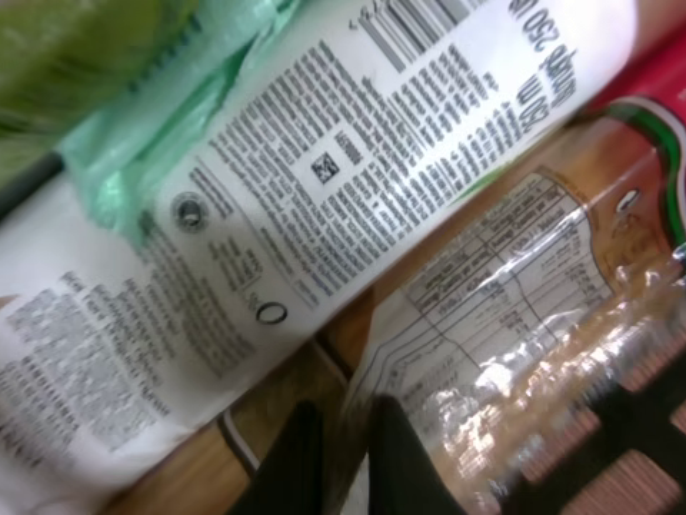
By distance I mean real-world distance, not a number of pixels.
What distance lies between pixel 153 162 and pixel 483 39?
6.3 cm

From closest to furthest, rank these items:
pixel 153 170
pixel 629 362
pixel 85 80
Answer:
1. pixel 85 80
2. pixel 153 170
3. pixel 629 362

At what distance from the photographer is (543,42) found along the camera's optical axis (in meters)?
0.078

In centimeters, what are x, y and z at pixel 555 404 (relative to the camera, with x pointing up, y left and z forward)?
(-3.4, -4.9, 10.8)

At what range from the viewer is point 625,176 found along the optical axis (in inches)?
3.69

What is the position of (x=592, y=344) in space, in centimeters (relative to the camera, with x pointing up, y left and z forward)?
(-2.0, -5.6, 10.5)

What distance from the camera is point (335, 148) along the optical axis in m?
0.083

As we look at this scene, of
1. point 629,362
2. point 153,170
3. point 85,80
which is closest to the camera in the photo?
point 85,80

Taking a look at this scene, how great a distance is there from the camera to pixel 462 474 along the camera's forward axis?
0.338ft

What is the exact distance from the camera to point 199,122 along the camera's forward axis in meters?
0.084

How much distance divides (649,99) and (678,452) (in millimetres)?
79

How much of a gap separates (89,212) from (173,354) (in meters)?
0.033

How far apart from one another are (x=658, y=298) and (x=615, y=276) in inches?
0.58

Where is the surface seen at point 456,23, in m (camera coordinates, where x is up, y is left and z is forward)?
(0.039, -0.019, 0.077)

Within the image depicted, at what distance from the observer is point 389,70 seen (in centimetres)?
8.0

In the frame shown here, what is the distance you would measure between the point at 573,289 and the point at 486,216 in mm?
25

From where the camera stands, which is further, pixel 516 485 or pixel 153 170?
pixel 516 485

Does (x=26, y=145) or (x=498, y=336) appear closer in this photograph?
(x=26, y=145)

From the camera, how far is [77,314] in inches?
3.70

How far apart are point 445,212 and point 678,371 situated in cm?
7.5

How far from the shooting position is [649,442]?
4.33 inches

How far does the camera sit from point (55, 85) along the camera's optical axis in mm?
63
